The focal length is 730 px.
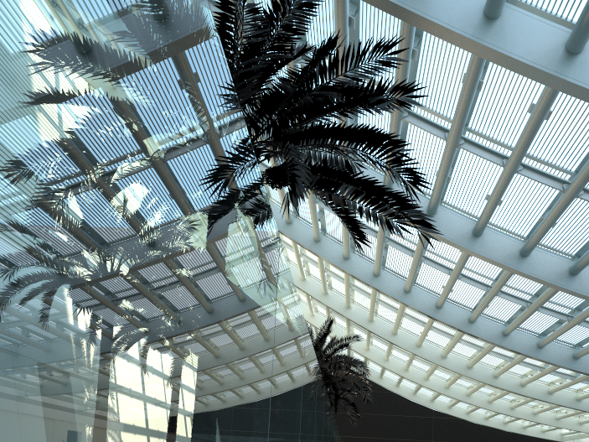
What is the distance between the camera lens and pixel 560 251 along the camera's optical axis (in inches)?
552

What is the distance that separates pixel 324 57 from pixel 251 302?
414 cm

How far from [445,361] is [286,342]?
2074 centimetres

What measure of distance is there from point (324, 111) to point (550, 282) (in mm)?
7697

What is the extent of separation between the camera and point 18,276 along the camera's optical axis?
1199mm

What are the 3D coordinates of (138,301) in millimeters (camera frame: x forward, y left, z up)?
(1847, 395, -200)

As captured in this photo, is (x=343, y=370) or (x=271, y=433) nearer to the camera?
(x=271, y=433)

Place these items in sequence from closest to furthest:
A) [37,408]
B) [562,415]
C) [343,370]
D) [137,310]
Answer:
[37,408] → [137,310] → [343,370] → [562,415]

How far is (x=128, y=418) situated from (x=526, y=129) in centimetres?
929

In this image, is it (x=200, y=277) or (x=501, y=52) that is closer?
(x=200, y=277)

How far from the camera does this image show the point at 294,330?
6361 millimetres

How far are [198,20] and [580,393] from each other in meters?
25.2

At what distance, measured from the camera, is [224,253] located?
119 inches

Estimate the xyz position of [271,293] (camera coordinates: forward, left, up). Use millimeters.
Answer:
(4656, 143, -456)

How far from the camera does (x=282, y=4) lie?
923cm

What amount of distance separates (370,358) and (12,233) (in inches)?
1230

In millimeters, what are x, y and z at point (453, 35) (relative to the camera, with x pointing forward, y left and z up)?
(8744, -1747, 1975)

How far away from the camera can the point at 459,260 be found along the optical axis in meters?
15.9

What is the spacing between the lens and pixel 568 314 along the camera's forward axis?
1662 cm

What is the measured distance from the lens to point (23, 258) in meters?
1.22

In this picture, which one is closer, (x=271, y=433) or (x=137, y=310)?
(x=137, y=310)

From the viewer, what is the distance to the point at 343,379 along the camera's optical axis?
33.6 meters

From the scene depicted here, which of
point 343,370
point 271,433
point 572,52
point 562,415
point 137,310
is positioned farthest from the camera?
point 562,415
